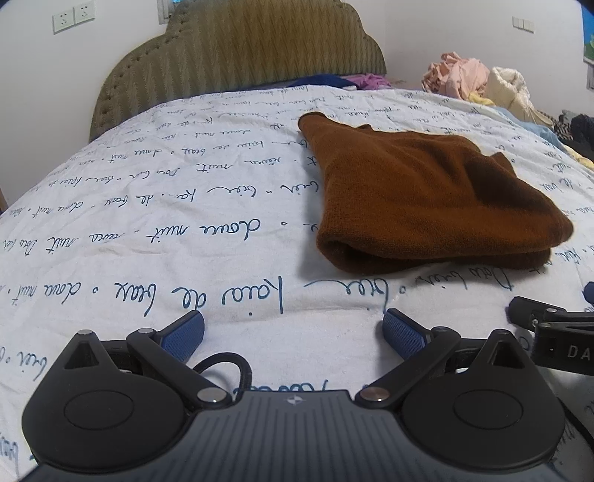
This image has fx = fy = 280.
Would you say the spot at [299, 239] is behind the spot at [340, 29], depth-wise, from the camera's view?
no
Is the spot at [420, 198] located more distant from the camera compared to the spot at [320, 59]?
no
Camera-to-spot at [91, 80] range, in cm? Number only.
73.6
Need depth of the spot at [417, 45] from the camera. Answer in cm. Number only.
169.1
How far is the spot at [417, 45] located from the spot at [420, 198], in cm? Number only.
240.4
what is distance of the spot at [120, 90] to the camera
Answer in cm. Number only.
83.2
